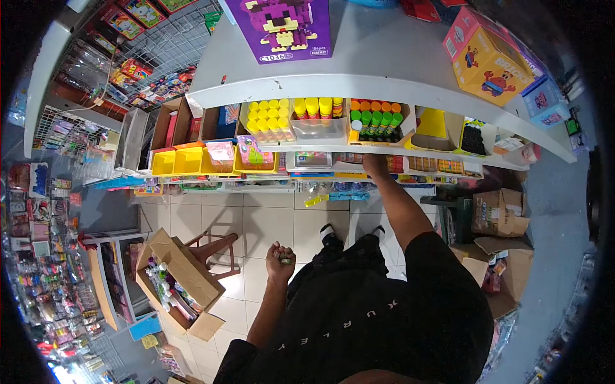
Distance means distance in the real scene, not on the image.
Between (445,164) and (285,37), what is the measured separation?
2.558 ft

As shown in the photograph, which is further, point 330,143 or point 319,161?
point 319,161

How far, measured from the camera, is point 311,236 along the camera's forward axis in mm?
1400

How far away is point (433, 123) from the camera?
15.11 inches

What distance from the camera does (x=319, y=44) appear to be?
0.15m

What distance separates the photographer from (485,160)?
0.35 m

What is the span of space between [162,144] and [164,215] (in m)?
1.17

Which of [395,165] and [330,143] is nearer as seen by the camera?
[330,143]

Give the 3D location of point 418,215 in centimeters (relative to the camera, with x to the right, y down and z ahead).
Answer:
(27.1, 4.7, 39.8)

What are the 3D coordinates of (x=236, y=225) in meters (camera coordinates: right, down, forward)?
(-0.501, 0.232, 1.462)

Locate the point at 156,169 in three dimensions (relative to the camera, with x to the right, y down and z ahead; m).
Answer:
(-0.701, -0.126, 0.760)

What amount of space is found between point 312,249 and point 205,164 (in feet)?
3.01

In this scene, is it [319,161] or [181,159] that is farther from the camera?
[181,159]

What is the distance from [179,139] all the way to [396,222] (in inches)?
36.43

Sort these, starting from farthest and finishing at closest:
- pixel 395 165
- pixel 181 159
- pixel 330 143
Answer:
pixel 181 159 → pixel 395 165 → pixel 330 143

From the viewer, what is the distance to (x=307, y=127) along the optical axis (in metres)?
0.40

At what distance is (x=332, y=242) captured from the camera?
1.34m

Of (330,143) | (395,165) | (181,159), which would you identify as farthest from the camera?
(181,159)

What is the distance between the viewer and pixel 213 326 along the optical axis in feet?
2.50

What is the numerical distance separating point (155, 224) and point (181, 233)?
0.42 metres

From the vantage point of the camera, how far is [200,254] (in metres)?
1.07

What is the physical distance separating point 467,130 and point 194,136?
103.8cm

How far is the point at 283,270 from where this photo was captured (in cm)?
55.2
